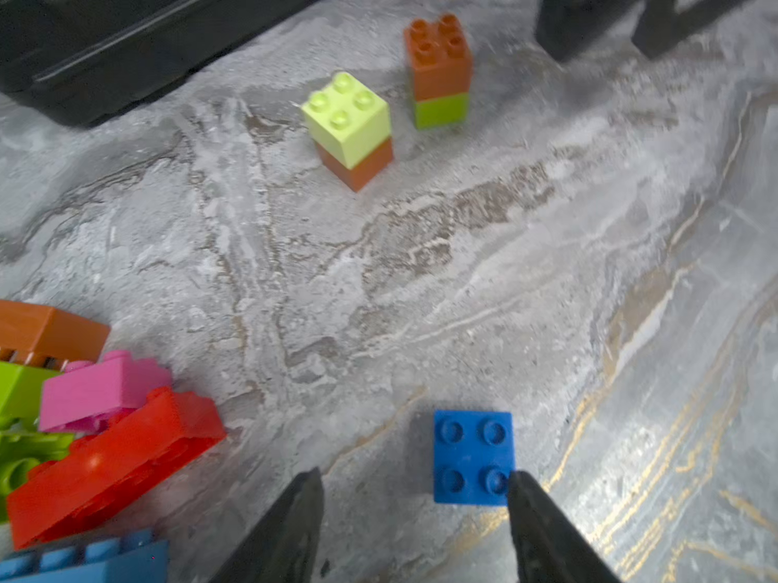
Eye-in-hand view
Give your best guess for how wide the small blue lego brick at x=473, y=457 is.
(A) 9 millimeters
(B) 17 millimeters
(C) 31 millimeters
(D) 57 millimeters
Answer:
(C)
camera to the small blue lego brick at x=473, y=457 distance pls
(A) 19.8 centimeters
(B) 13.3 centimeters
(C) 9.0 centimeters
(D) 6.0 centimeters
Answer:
(B)
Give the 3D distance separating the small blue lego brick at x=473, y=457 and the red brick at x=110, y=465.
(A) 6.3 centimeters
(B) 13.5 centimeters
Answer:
(B)
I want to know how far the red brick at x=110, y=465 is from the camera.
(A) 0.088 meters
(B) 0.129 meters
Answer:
(B)
